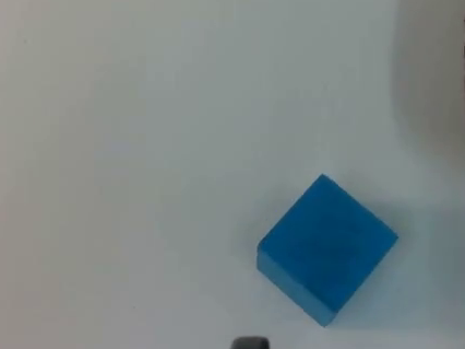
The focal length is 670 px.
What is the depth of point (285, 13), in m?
0.42
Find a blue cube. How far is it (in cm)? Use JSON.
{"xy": [328, 243], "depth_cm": 31.7}
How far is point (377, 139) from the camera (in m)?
0.39
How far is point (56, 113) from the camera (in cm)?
38.6
